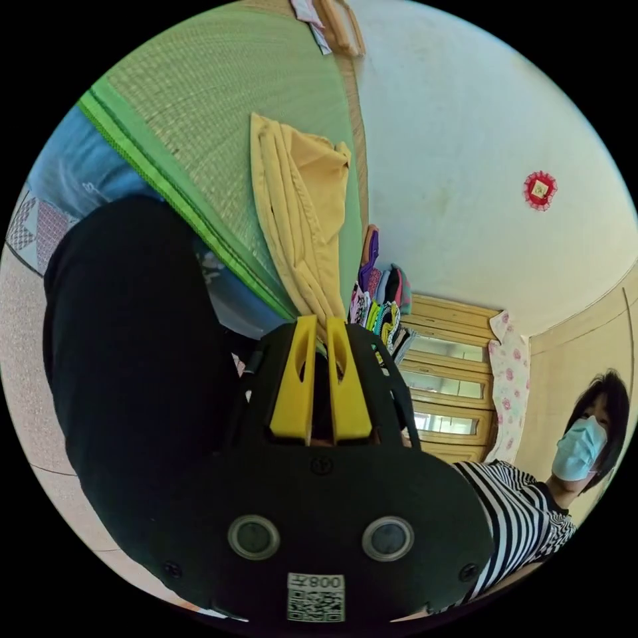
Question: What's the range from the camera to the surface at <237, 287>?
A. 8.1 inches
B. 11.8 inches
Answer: B

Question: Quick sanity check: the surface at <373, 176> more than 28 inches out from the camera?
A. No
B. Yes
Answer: B

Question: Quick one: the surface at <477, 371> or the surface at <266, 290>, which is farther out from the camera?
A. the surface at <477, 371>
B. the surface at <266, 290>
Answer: A

